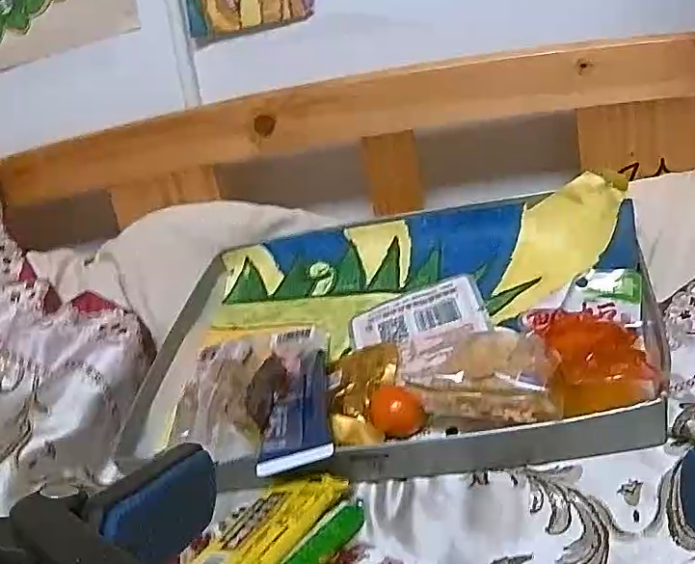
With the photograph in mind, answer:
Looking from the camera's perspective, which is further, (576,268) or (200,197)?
(200,197)

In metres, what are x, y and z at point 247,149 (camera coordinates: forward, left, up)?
(0.657, 0.094, 0.121)

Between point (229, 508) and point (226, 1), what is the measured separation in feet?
1.591

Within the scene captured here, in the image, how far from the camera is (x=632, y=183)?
57.0cm

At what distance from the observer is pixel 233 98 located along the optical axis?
25.43 inches

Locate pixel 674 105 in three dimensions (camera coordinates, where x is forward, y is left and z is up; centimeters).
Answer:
(56.6, -28.0, 15.4)

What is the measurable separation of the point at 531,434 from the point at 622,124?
33.4 cm

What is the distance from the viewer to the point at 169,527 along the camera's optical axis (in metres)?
0.112

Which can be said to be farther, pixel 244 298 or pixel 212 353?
pixel 244 298

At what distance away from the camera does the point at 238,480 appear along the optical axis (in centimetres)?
43.2

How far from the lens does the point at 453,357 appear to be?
0.444 meters

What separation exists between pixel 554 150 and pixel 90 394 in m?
0.442

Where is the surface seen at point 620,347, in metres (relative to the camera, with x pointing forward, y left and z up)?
(0.387, -0.153, -0.038)

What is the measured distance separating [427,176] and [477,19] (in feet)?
0.518

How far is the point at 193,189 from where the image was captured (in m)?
0.682

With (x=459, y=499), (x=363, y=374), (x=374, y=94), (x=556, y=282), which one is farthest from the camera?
(x=374, y=94)

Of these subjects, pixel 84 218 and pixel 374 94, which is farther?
pixel 84 218

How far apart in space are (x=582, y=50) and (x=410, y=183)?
19.3 centimetres

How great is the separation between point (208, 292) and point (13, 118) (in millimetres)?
361

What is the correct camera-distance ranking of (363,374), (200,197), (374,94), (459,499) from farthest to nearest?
(200,197) → (374,94) → (363,374) → (459,499)

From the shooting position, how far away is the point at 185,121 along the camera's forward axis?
0.659 metres

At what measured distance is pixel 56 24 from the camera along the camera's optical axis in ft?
2.338

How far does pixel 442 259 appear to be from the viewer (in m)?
0.582
